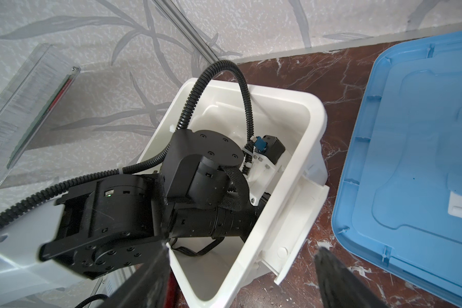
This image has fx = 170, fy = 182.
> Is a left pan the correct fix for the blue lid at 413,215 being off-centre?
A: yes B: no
B: no
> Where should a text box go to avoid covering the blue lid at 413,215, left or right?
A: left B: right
A: left
